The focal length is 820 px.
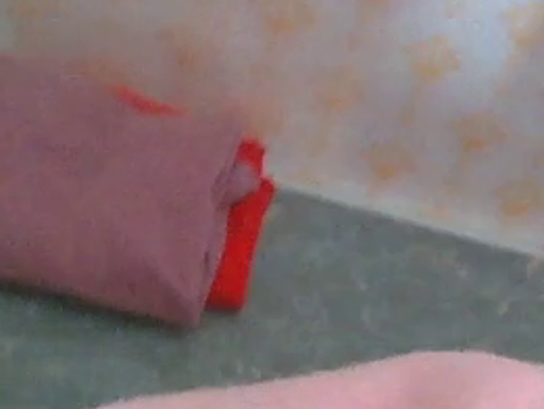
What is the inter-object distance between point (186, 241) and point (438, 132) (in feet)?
0.914

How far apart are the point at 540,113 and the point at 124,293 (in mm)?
407

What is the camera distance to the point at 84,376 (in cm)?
60.8

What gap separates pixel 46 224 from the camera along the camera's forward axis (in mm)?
630

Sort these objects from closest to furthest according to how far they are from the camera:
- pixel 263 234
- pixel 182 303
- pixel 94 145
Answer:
pixel 182 303 < pixel 94 145 < pixel 263 234

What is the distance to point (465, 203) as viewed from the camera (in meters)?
0.828

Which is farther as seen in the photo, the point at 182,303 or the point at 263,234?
the point at 263,234

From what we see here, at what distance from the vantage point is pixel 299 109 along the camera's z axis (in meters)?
0.786

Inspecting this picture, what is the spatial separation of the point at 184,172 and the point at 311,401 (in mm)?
595

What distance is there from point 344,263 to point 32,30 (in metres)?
0.352

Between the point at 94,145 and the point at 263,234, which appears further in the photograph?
the point at 263,234

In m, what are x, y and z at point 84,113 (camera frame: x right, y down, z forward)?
(-0.154, -0.078, 0.719)

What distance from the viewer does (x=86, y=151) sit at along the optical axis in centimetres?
68.9

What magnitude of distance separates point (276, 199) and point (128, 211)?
0.179 metres

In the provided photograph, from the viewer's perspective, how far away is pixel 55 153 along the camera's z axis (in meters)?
0.683

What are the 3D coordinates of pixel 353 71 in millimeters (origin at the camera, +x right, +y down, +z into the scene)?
(75, -122, 750)

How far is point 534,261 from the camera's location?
807 mm

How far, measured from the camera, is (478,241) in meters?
0.809

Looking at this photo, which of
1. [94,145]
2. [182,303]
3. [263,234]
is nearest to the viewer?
[182,303]

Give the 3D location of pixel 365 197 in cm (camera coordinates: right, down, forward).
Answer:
(9.4, -0.8, 81.7)

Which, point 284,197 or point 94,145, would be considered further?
point 284,197

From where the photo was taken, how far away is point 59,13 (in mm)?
758

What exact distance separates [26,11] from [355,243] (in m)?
0.361
